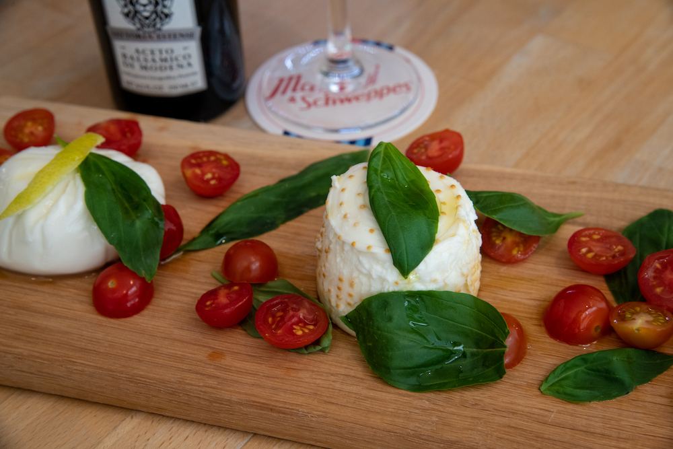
By my estimate, the surface at column 537, row 50 is 56.3 centimetres from the camera.
The 3D distance between the glass base at column 343, row 91 and the round coaster at column 356, row 135 comes to 4.2 centimetres.
From the viewpoint of this photo, the green basil leaf at column 274, row 203 is 42.7 centimetres away.
Between the cherry tomato at column 291, row 321 and the round coaster, the more distant from the lens is the round coaster.
The distance between the lens and the glass base is 53.1 centimetres.
Measured from the camera, the surface at column 305, row 9 is 60.9 centimetres away.
Of the surface at column 397, row 50 and the surface at column 546, row 227, the one sitting further away is the surface at column 397, row 50.
